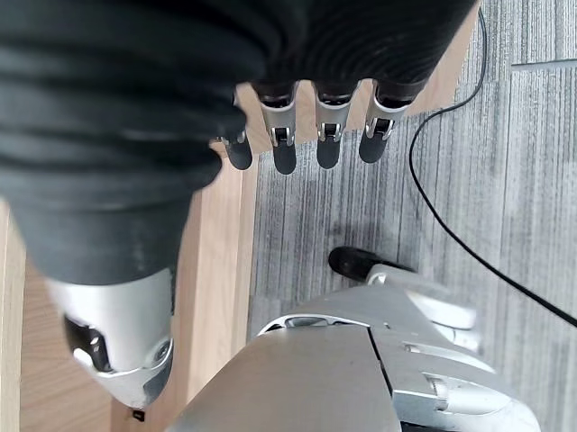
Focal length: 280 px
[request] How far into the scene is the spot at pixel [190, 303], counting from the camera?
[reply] Approx. 68.5 cm
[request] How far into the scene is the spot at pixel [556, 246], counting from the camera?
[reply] Approx. 49.5 cm
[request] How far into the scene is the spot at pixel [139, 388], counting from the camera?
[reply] Approx. 8.3 cm
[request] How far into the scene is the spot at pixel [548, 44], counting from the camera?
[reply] Approx. 51.0 cm
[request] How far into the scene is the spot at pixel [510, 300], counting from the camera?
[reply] Approx. 51.4 cm
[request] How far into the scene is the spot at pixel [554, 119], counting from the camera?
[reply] Approx. 50.5 cm
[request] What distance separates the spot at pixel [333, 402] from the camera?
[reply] Approx. 9.1 cm
